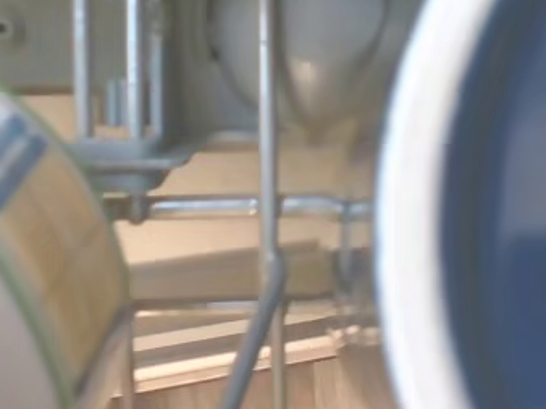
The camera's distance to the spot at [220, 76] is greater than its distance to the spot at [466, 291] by 4.6 inches.
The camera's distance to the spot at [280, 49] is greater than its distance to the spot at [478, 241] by 4.0 inches.
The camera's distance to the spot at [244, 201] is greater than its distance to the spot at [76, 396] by 1.8 inches.
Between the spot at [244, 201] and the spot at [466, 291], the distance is 3.9 inches.
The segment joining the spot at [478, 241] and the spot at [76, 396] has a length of 2.7 inches.
